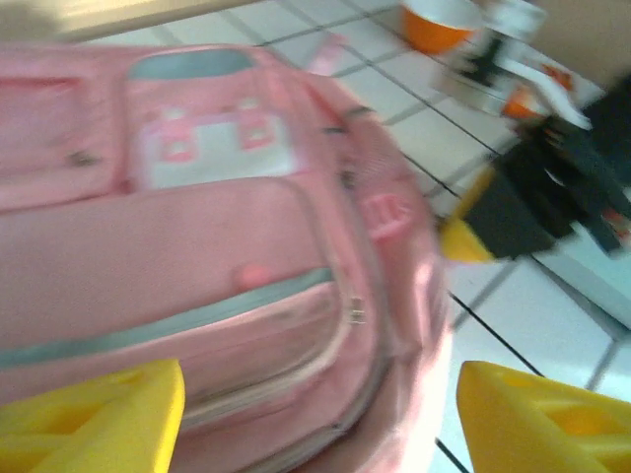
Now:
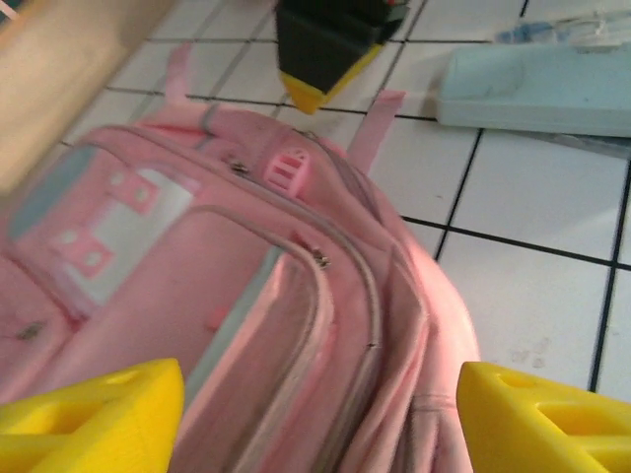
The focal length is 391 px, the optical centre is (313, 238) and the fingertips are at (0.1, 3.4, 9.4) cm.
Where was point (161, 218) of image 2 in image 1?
[256, 165]
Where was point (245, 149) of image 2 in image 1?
[362, 163]
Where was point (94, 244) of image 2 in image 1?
[188, 137]
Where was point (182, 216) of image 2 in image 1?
[274, 179]
